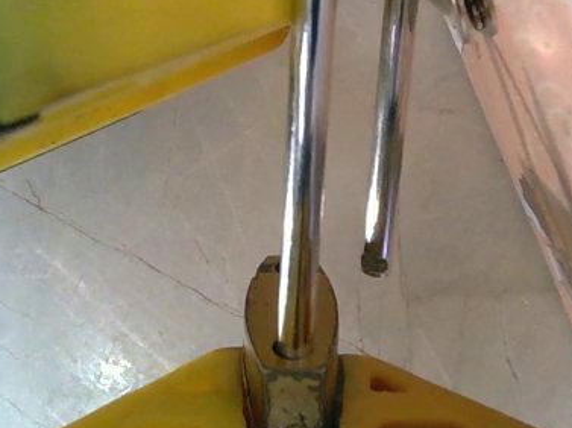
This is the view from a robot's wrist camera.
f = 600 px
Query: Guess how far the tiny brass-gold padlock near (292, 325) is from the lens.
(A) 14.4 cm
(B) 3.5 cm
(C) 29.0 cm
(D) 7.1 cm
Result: (D)
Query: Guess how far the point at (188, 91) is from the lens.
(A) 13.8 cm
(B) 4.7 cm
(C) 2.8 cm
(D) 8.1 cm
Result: (A)
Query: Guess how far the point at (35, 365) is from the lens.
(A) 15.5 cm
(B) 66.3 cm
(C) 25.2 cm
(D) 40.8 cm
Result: (A)
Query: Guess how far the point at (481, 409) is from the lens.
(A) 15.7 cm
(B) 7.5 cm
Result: (B)
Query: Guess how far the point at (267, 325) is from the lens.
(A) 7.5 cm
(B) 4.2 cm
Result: (A)
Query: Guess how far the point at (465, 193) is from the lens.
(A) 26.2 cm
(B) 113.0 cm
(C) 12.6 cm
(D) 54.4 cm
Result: (C)
